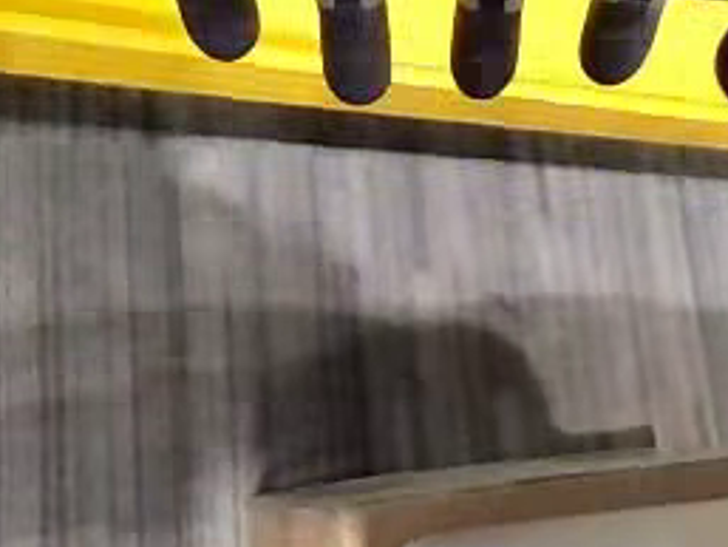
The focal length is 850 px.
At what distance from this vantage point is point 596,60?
168 mm

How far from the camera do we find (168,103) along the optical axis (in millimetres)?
624

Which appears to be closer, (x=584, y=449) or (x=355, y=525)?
(x=355, y=525)

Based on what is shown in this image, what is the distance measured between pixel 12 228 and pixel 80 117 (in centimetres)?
8.3

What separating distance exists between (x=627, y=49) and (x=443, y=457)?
50.6 cm

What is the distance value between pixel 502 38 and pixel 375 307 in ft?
1.548

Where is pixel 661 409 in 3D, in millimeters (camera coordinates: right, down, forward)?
(247, 115, 697)

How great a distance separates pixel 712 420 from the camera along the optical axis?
0.710 metres

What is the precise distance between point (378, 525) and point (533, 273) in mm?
272

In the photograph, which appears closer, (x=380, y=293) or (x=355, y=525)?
(x=355, y=525)

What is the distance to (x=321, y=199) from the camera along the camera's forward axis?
64.4cm

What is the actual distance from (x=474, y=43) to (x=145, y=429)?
46.1 centimetres

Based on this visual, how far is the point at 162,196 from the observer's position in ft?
2.012

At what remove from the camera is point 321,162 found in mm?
649

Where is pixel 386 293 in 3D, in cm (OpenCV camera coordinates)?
(1.8, 1.5, 64.5)

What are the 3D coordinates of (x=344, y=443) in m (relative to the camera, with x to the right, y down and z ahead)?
(-0.011, 0.117, 0.619)

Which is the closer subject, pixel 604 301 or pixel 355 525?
pixel 355 525

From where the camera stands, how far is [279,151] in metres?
0.641

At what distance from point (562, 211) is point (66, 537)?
0.415 metres

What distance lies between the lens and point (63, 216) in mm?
595

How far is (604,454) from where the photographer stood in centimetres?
66.4
